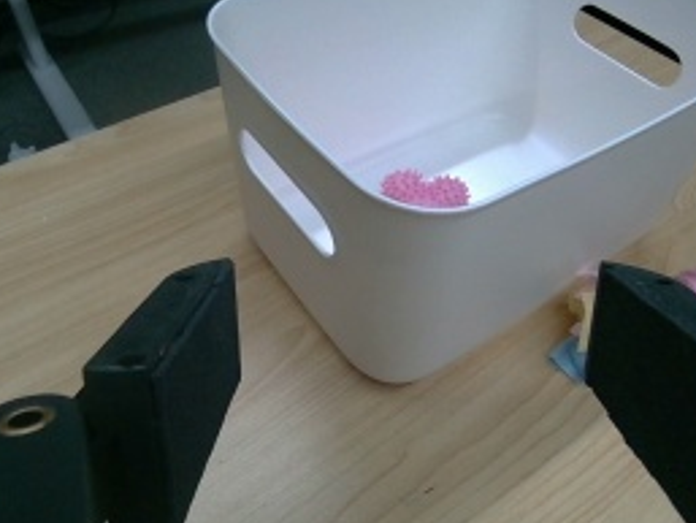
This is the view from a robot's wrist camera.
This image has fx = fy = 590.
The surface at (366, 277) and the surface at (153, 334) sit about 176 mm from each other.
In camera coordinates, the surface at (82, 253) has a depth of 370 mm.
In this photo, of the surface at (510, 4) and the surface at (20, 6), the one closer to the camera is the surface at (510, 4).
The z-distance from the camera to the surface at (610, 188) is 267 mm.
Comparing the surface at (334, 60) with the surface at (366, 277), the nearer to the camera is the surface at (366, 277).
